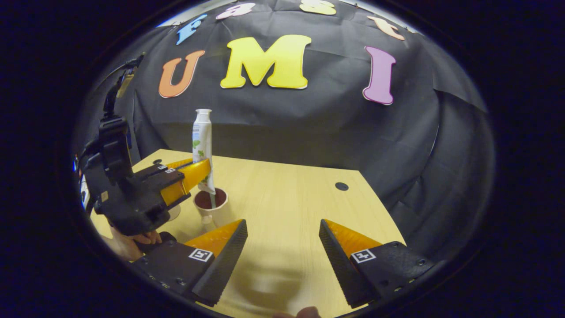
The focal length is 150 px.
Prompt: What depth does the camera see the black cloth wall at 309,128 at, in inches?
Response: approximately 21.0 inches

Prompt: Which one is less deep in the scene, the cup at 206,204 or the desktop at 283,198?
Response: the cup

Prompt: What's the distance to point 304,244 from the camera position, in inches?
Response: approximately 10.6 inches

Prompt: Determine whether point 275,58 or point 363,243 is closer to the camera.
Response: point 363,243

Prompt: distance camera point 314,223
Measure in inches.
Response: approximately 13.2 inches

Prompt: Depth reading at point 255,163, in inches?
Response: approximately 24.6 inches

